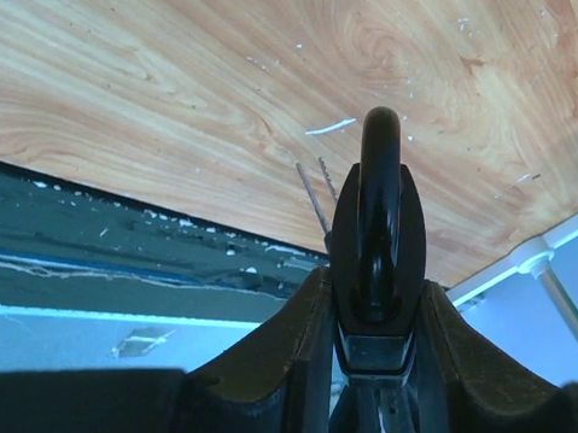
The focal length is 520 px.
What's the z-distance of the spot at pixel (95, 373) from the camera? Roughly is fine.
Approximately 4 centimetres
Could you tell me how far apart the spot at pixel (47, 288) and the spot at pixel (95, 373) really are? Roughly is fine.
Approximately 37 centimetres
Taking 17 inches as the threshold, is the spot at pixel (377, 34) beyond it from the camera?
No
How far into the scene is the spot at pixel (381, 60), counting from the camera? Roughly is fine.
Approximately 30 centimetres
